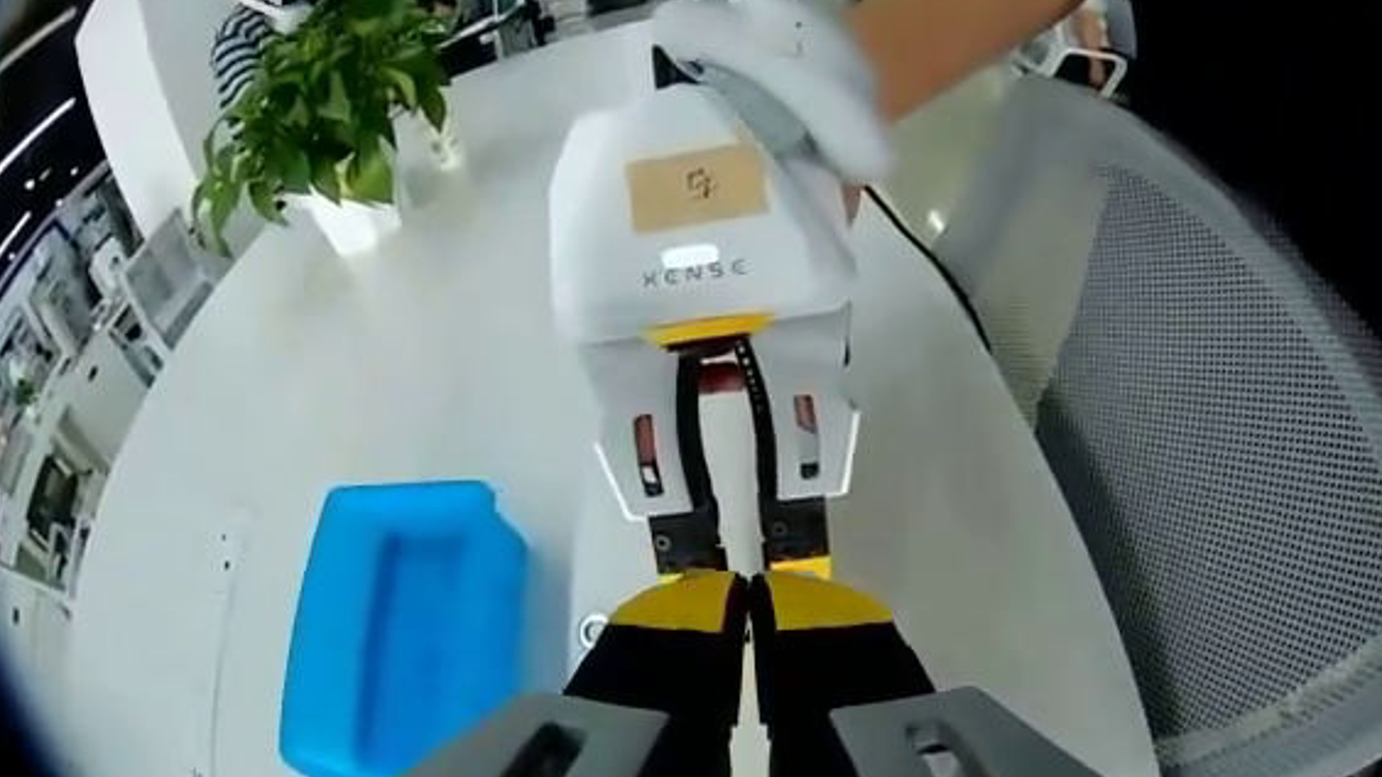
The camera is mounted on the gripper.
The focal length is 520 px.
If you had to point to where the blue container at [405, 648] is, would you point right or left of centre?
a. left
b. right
a

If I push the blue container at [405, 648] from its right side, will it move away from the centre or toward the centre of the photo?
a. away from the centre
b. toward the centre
a

